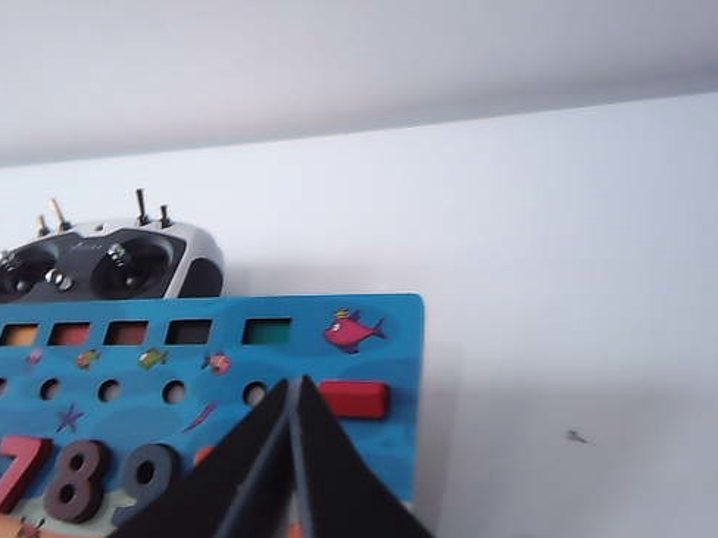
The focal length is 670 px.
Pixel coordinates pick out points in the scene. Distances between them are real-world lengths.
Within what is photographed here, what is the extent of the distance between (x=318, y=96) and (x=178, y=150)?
161 millimetres

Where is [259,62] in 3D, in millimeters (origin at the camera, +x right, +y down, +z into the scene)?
(-85, -177, 575)

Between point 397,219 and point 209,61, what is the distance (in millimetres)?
239

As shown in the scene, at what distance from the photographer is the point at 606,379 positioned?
337 millimetres

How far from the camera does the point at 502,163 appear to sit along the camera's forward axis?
0.496 metres

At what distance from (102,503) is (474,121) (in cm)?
39.5

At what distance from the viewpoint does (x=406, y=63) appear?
0.550 metres

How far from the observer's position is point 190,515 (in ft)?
0.240

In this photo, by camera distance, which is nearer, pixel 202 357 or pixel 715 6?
pixel 202 357

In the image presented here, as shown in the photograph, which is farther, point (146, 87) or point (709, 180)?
point (146, 87)

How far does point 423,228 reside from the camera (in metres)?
0.463

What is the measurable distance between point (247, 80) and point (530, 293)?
332mm

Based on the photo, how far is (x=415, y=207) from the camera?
483 millimetres

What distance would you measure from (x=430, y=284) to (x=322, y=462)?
337mm

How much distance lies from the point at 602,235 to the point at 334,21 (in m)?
0.273

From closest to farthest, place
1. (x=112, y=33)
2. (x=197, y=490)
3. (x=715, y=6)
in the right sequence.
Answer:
(x=197, y=490) → (x=715, y=6) → (x=112, y=33)

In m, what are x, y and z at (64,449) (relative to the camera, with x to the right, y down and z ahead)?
(-0.145, 0.089, 0.324)

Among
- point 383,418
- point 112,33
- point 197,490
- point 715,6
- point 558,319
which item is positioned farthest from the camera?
point 112,33

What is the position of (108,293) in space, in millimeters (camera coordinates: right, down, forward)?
(-150, 15, 395)

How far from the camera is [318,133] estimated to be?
61.4 cm

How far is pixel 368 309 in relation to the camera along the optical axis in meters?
0.321

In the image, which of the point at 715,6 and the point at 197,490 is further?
the point at 715,6

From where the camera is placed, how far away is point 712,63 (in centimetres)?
50.4
